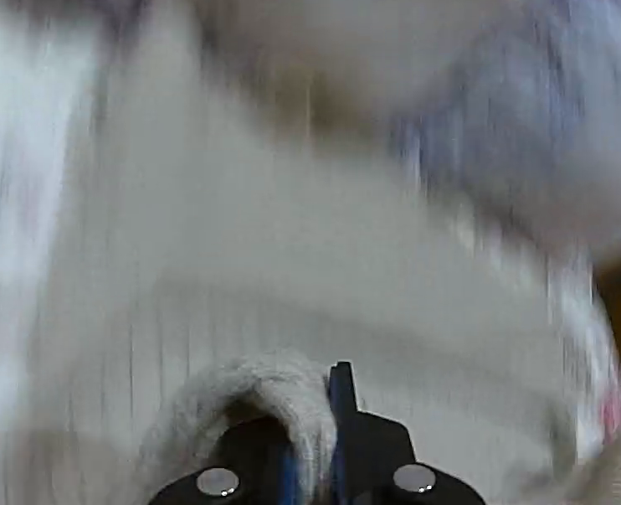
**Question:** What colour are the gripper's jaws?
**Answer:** Mostly black

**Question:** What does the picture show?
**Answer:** A blurry close-up of a black gripper pinching a fold of pale fabric, with more blurred cloth-like material around it.

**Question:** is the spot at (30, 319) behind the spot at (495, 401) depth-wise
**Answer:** no

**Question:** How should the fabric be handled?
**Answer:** Grip a fold and lift gently

